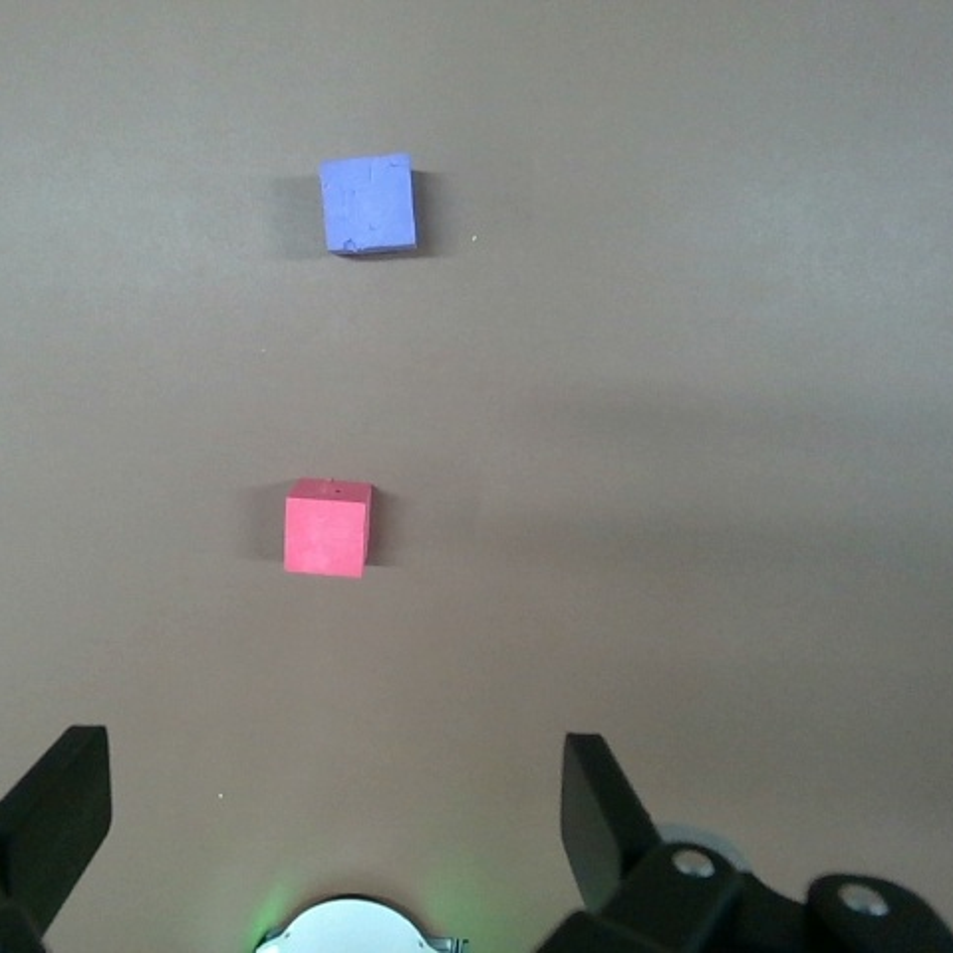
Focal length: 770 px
Operator: if the hand moves 20 cm straight ahead, does it still fall short of the pinkish-red block at pixel (328, 511)
(Y/N)
Robot: Y.
Operator: The pinkish-red block at pixel (328, 511) sideways from the fingers: how far?
Robot: Left 3.3 cm.
Operator: 20 cm forward along the gripper axis — would that still leave it short of the purple-blue block at pixel (368, 189)? (Y/N)
Robot: Y.
